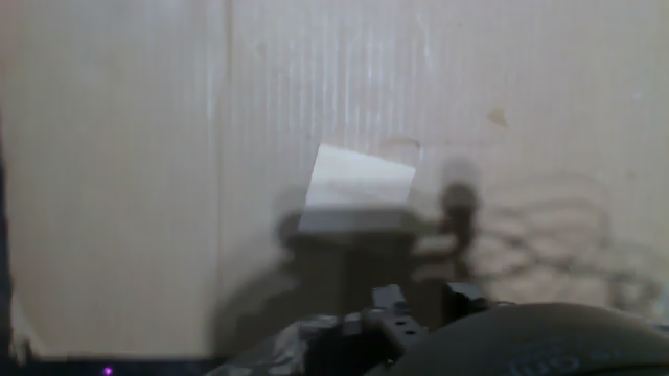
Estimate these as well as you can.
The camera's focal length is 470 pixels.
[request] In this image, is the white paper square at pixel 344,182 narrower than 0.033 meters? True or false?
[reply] False.
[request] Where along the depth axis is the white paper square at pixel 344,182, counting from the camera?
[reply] 0.361 meters.
